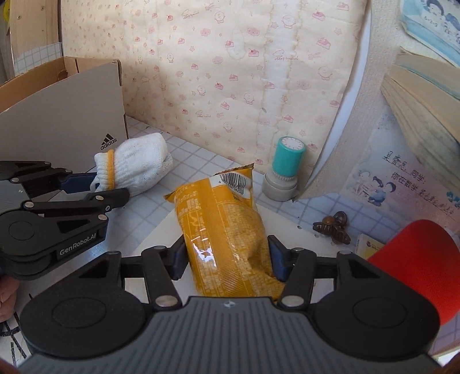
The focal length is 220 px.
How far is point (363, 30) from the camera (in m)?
0.10
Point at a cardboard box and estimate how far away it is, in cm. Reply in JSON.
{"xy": [63, 110], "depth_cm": 15.3}
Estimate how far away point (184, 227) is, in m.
0.13
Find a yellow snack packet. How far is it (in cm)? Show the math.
Position in the image: (219, 218)
Endpoints: (187, 251), (265, 231)
Size in pixels = √((265 − 187)² + (251 − 231)²) = 81 px
True size ≈ 4.8 cm
Depth = focal length × true size ÷ size in pixels = 220 × 4.8 ÷ 81 = 13.0 cm
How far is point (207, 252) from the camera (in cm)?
11.1
